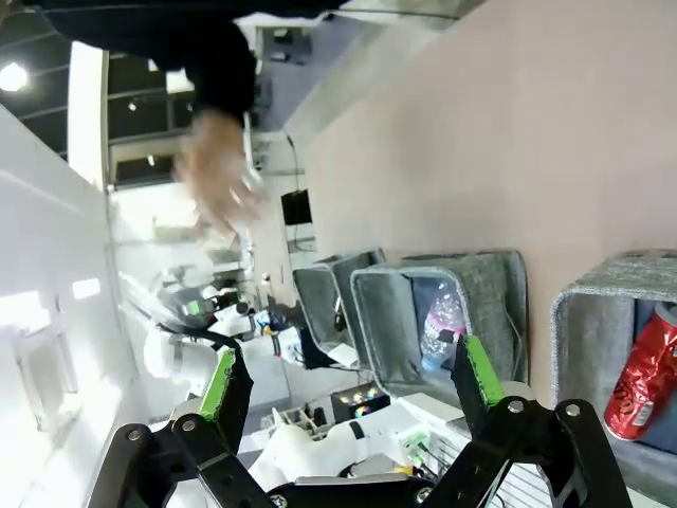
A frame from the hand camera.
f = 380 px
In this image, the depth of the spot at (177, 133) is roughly 5.0 metres.
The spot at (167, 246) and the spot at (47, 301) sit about 2.3 metres from each other.
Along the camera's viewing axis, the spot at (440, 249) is 0.6 metres out.
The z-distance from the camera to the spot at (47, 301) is 2.9 metres.
